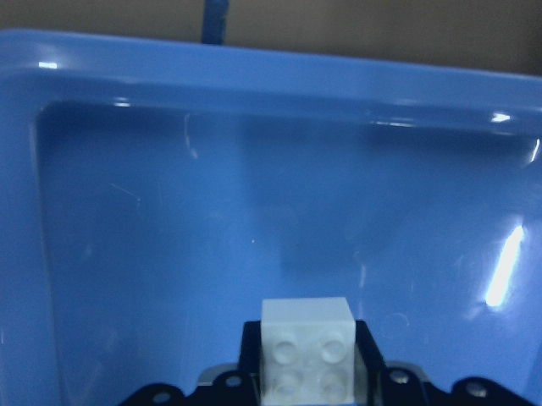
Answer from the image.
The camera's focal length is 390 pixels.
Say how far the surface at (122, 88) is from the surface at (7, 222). 7cm
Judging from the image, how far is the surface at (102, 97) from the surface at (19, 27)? 4cm
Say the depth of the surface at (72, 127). 16cm
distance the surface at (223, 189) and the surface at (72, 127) 7cm
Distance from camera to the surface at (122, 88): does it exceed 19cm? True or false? False
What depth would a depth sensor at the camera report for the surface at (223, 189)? 18cm
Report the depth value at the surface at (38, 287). 17cm
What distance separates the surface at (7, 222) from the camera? 15cm
